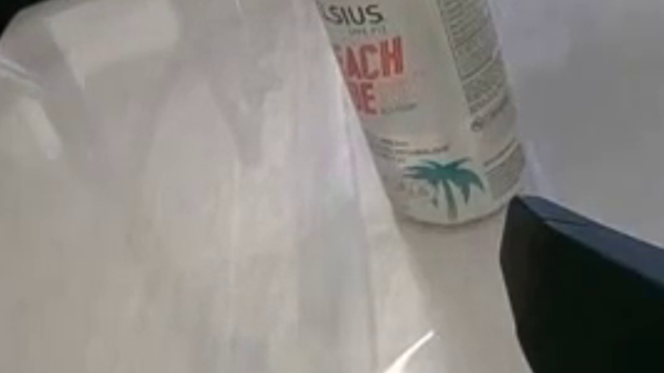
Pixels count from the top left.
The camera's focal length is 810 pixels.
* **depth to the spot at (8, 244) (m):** 0.441
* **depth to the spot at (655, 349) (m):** 0.088
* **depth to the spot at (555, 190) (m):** 0.352
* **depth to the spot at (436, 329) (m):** 0.312
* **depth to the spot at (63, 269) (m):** 0.406
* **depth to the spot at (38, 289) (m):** 0.399
